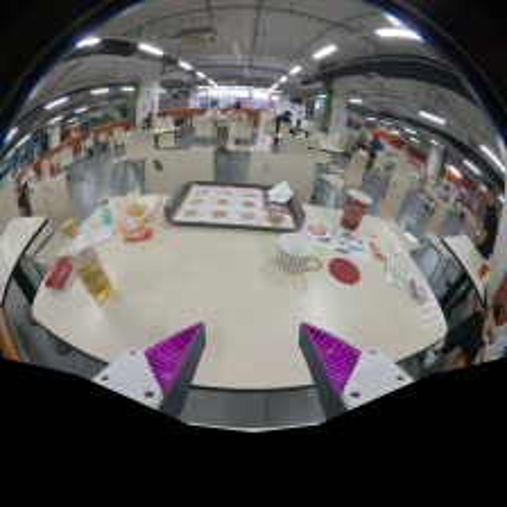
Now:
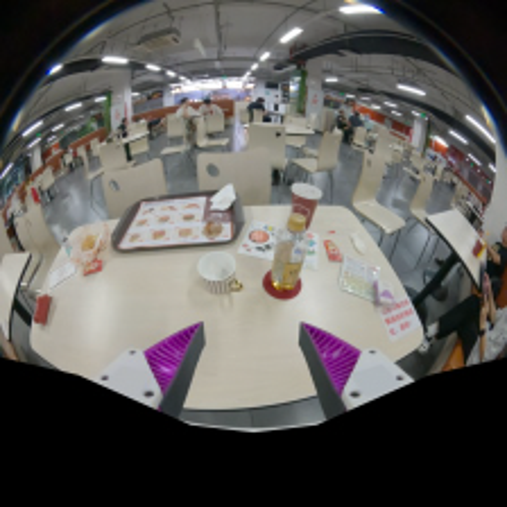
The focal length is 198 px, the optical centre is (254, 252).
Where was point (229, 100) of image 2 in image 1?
[255, 110]
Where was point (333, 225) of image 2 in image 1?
[374, 231]
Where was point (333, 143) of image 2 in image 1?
[360, 163]
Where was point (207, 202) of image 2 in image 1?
[263, 194]
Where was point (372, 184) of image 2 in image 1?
[393, 206]
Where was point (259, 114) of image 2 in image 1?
[286, 127]
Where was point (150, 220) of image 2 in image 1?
[207, 200]
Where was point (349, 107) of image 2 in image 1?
[369, 130]
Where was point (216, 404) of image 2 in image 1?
[300, 379]
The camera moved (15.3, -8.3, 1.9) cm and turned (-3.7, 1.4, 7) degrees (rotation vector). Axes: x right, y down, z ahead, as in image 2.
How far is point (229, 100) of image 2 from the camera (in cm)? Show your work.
Same point in image 1: (255, 110)
Lens distortion: too large to triangulate
Depth ≈ 517.3 cm
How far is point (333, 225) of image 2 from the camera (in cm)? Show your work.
Same point in image 1: (374, 231)
Lens distortion: too large to triangulate
Depth ≈ 62.8 cm
